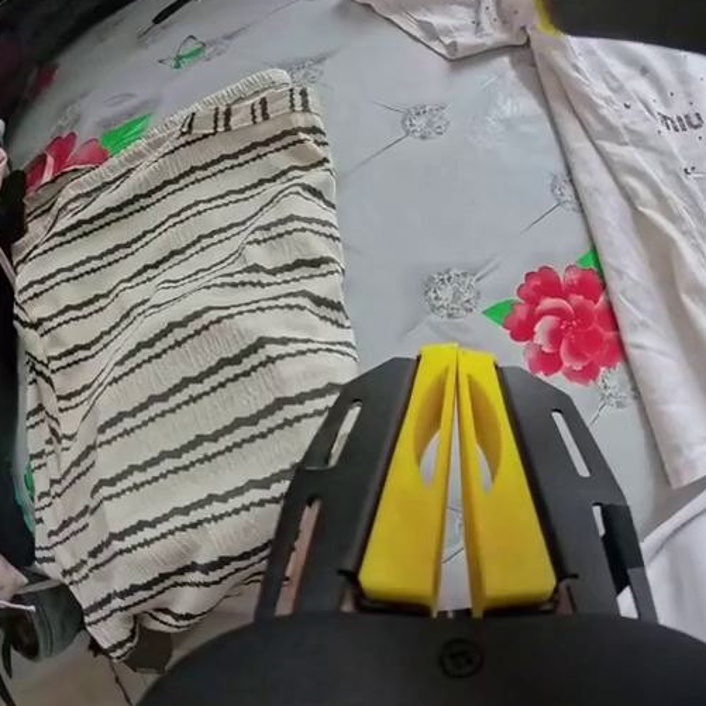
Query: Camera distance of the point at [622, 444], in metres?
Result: 0.214
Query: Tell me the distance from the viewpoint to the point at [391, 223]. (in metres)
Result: 0.276
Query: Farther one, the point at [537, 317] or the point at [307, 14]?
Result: point at [307, 14]
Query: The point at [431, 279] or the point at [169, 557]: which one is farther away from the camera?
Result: point at [431, 279]
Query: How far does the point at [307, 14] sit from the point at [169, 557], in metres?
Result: 0.473
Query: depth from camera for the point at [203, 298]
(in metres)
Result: 0.223
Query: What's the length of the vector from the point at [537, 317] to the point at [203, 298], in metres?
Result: 0.210
